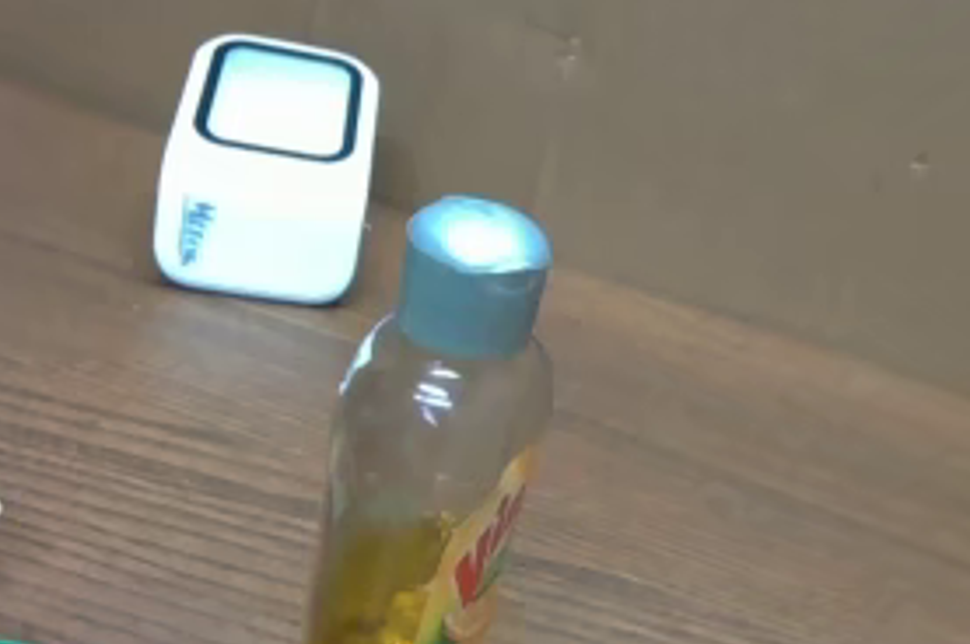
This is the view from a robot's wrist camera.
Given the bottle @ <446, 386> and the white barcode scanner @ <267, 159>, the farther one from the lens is the white barcode scanner.
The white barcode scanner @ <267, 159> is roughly 86 mm across.
